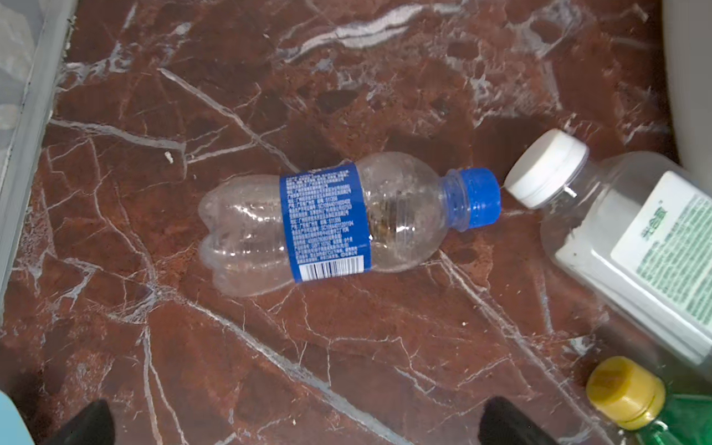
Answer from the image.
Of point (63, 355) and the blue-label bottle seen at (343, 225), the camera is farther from point (63, 355).
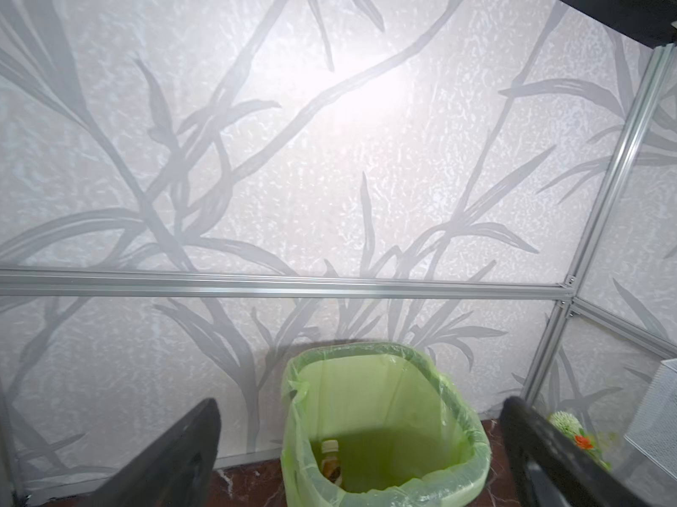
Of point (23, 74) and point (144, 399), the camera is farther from point (144, 399).
